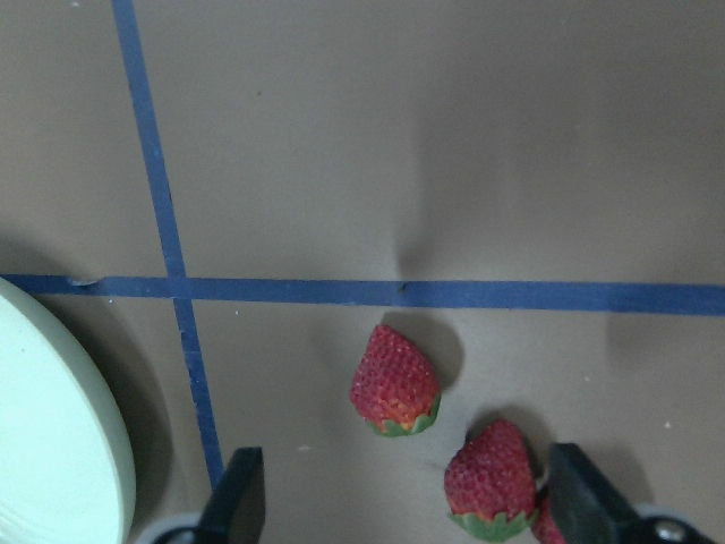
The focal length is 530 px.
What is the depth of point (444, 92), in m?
0.17
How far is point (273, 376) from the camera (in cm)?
22.4
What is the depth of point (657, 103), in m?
0.15
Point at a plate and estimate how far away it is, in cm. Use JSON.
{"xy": [66, 459], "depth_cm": 27.9}
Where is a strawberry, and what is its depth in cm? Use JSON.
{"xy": [397, 390], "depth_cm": 17.8}
